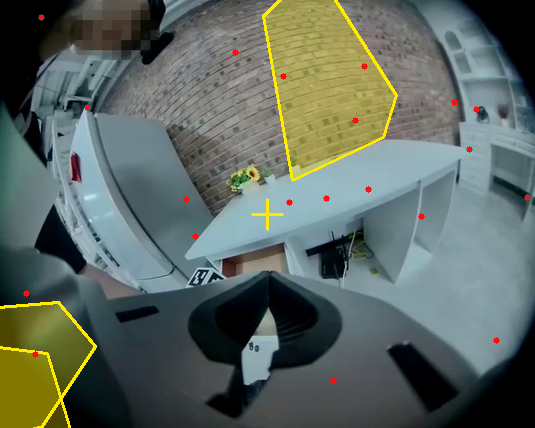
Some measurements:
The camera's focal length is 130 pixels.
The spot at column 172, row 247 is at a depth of 18.8 inches.
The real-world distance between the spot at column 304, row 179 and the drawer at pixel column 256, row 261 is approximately 16.9 inches.
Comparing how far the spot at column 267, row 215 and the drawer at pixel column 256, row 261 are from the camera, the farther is the drawer at pixel column 256, row 261.
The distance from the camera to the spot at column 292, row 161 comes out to 27.4 inches.
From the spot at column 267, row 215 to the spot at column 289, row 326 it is 12.7 inches.
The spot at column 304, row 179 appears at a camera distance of 21.7 inches.
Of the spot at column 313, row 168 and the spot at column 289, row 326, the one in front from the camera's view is the spot at column 289, row 326.
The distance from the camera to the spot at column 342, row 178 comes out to 15.5 inches.
